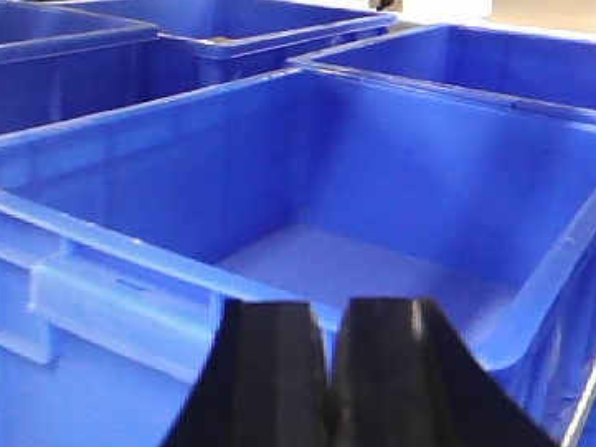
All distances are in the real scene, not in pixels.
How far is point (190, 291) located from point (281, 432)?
0.233 m

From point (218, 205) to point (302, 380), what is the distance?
0.550 meters

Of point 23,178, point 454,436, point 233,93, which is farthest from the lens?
point 233,93

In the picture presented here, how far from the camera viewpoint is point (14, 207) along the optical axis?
0.357 metres

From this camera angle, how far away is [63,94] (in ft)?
2.407

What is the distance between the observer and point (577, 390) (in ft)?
2.036

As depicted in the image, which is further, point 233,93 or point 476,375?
point 233,93

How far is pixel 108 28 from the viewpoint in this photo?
0.780 m

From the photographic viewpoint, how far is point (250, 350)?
0.351 feet

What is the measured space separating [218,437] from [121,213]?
1.506ft

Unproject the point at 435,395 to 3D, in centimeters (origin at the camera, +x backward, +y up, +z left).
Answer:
(-9.7, -2.0, -1.6)

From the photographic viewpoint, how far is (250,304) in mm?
121

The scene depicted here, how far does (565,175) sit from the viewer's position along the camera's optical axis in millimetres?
636

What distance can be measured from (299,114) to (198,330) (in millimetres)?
439

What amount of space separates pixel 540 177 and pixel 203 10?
28.46 inches

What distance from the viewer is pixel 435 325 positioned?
0.367 ft

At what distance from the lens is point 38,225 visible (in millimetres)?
344

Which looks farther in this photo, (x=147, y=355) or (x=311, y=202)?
(x=311, y=202)

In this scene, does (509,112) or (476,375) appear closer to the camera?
(476,375)

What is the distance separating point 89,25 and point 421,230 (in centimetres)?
40.1

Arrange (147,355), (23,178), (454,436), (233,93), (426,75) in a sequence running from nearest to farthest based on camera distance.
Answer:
(454,436)
(147,355)
(23,178)
(233,93)
(426,75)

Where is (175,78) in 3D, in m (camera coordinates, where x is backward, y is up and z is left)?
(-0.828, 0.148, 0.125)

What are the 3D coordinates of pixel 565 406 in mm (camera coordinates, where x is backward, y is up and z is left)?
(-580, -126, -185)
